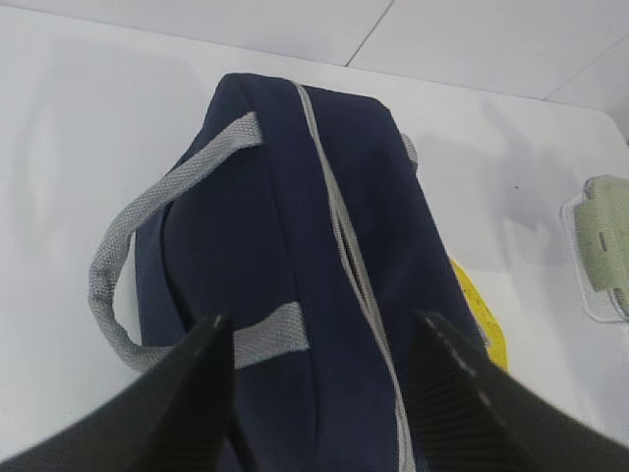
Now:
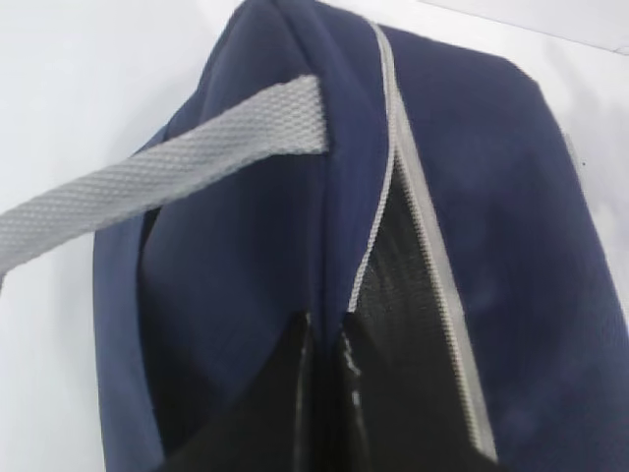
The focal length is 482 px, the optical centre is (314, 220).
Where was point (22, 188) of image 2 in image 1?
[85, 207]
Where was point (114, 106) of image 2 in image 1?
[146, 152]
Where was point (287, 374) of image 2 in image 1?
on the gripper
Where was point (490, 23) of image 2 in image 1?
[433, 82]
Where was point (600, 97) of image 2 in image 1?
[533, 136]
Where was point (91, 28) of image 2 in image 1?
[129, 100]
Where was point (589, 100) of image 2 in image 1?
[523, 138]
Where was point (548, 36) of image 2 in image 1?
[484, 90]
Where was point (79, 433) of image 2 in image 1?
[127, 371]
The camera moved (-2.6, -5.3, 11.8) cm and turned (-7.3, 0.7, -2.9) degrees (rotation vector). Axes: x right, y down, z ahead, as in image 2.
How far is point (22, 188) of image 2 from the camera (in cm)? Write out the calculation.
Match in image 1: (85, 207)
Lens distortion: small
Without the rotation = (85, 207) rotated by (7.3, -0.7, 2.9) degrees = (77, 133)
Disparity in x = 77 - 22 = 55 px
Pixels from centre = 77 - 314 = -237 px
Depth = (focal length * move right - pixels from centre * move ahead) / disparity = (482 * (-2.6) - (-237) * 11.8) / 55 = (-1253.2 - (-2796.6)) / 55 = 1543.4 / 55 = 28.1 cm
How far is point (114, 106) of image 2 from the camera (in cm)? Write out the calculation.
Match in image 1: (146, 152)
Lens distortion: small
Without the rotation = (146, 152) rotated by (7.3, -0.7, 2.9) degrees = (140, 78)
Disparity in y = 78 - 106 = -28 px
Pixels from centre = 78 - 220 = -142 px
Depth = (focal length * move down - pixels from centre * move ahead) / disparity = (482 * (-5.3) - (-142) * 11.8) / (-28) = (-2554.6 - (-1675.6)) / (-28) = -879 / (-28) = 31.4 cm
